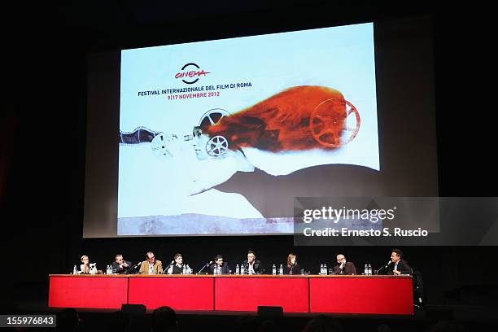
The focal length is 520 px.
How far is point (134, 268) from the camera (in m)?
7.574
